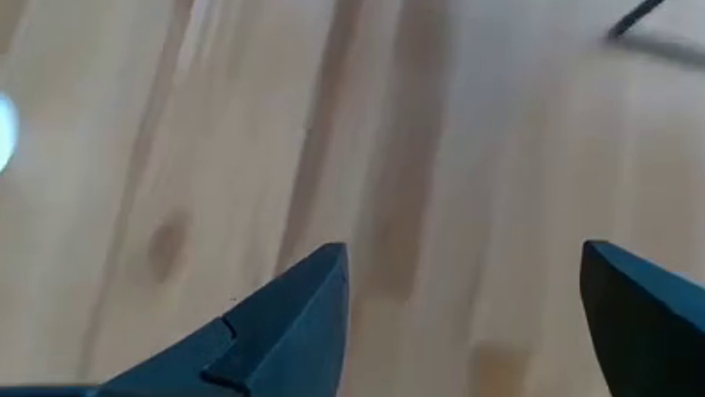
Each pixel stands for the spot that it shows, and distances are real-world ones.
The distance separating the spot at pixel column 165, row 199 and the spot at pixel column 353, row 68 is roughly 14.4 centimetres.
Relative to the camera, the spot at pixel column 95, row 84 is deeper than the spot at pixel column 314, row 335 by 28.8 centimetres.
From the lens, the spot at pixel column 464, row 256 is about 37.9 centimetres away.
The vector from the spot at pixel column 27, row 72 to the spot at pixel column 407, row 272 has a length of 26.1 centimetres.
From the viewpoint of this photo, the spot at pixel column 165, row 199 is 36.4 centimetres away.
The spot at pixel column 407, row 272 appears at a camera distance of 37.4 centimetres.
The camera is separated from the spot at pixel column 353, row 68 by 38.7 centimetres.
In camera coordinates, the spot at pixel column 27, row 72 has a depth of 36.6 centimetres.
